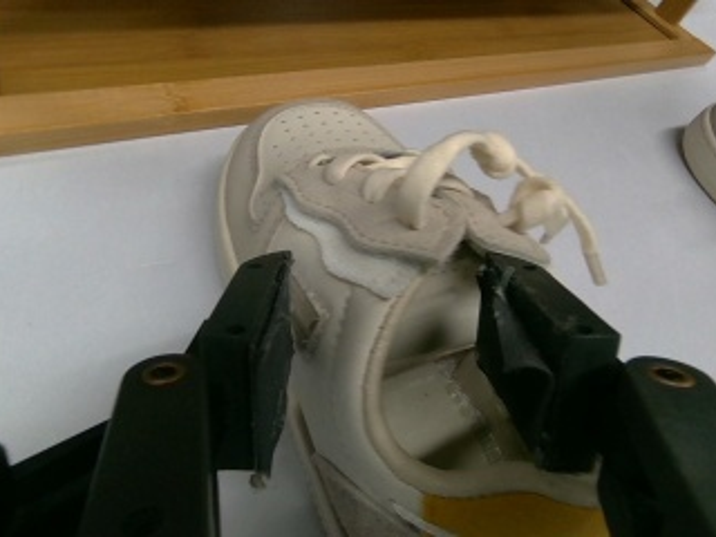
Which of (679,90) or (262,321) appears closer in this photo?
(262,321)

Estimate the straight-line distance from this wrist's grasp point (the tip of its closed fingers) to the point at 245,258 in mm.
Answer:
40

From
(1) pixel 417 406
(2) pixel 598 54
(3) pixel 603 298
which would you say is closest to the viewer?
(1) pixel 417 406

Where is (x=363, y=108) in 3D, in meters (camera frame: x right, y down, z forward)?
(0.002, -0.077, 0.233)

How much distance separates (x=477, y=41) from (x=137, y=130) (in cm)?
20.7

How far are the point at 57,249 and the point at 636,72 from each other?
0.357 m

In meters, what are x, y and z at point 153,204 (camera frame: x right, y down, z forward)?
(-0.073, -0.023, 0.171)

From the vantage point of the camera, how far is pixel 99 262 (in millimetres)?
153

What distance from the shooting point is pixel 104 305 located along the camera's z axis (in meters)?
0.146

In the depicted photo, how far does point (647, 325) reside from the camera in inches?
7.84

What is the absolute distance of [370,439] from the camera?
8.3cm

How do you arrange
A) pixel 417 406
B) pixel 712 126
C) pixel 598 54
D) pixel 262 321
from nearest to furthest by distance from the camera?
pixel 262 321 → pixel 417 406 → pixel 712 126 → pixel 598 54

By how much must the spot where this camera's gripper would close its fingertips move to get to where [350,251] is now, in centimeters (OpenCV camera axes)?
(-0.9, -1.1, -1.8)

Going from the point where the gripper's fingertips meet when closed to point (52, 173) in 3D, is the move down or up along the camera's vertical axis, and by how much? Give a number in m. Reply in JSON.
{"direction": "up", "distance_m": 0.041}

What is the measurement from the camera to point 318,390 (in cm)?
9.3

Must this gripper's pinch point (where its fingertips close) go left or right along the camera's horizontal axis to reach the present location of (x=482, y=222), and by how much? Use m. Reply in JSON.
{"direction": "right", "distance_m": 0.018}

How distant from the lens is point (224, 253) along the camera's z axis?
141mm

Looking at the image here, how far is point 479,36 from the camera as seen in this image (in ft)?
0.971

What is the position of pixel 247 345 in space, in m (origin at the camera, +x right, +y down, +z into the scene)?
(-0.016, 0.011, 0.071)

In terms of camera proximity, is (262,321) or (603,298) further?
(603,298)

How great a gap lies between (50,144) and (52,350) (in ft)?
0.268

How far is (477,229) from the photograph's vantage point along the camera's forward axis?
0.097 meters

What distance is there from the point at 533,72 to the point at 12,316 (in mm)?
275

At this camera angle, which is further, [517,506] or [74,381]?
[74,381]

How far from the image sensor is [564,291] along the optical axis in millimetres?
85

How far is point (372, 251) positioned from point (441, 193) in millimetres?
19
